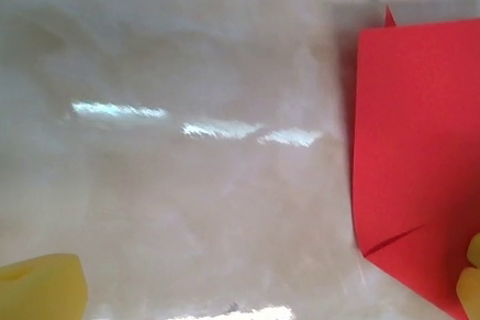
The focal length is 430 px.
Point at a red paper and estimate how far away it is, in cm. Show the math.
Pixel: (427, 76)
Opposite edges: (417, 291), (430, 24)
Apparent size = √((430 − 417)² + (291 − 24)²) = 267 px
Real size ≈ 12.6 cm
Distance from the camera = focal length × real size / apparent size = 430 × 12.6 / 267 = 20.3 cm
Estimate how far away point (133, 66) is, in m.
0.135
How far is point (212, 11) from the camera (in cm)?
14.7
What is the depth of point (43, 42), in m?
0.121
